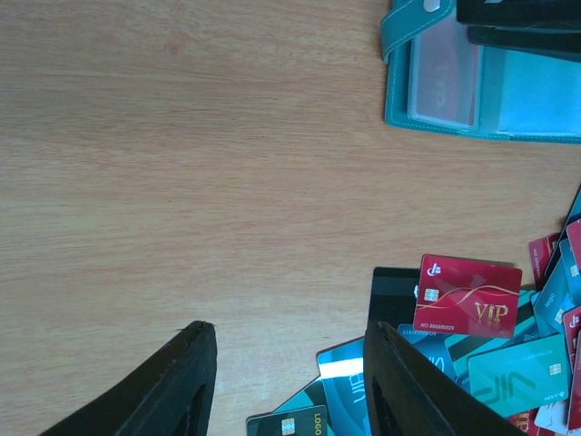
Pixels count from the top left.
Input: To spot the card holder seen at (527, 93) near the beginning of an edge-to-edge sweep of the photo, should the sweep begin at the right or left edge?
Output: Right.
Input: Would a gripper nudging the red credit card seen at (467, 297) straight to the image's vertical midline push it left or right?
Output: Left.
